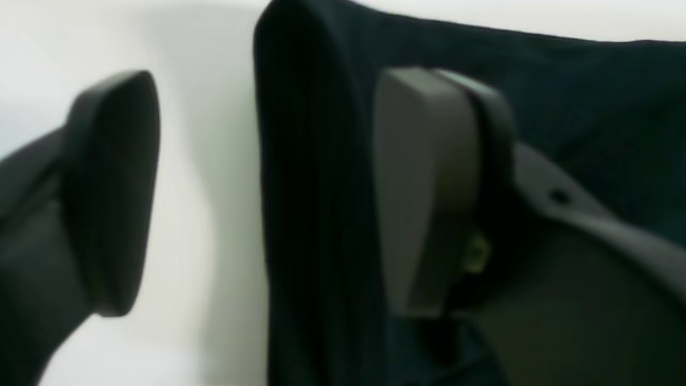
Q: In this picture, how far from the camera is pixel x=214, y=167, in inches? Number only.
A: 7.1
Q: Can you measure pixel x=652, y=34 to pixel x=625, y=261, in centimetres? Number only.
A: 20.0
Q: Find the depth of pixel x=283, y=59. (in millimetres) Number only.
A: 158
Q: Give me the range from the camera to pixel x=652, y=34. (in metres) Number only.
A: 0.234
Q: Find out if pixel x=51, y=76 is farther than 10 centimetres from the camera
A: yes
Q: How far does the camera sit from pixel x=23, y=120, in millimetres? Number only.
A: 165
